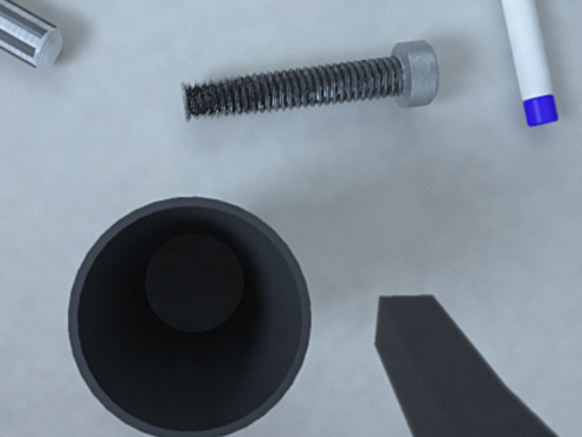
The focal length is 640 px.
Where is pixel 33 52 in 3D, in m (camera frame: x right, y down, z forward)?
(-0.118, -0.076, 0.280)

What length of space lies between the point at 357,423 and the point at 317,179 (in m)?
0.121

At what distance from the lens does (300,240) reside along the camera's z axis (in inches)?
12.53

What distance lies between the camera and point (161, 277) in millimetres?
305

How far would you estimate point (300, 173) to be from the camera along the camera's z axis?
0.318 meters

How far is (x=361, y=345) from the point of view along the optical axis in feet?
1.058

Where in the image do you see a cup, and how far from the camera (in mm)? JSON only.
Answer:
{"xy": [189, 319], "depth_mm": 307}

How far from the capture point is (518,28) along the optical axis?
32.1cm

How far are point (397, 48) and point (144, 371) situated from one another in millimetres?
187

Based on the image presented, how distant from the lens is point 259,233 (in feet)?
0.685

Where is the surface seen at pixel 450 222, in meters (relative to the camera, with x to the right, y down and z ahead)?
(0.079, 0.002, 0.329)

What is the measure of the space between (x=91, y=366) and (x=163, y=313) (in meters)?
0.106

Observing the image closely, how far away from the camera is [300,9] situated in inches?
12.52

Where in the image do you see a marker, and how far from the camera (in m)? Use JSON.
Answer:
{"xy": [521, 20], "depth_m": 0.319}

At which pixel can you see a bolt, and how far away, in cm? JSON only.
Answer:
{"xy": [323, 84], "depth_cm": 29.7}

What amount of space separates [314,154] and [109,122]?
0.336 feet

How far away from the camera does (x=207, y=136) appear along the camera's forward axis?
312mm
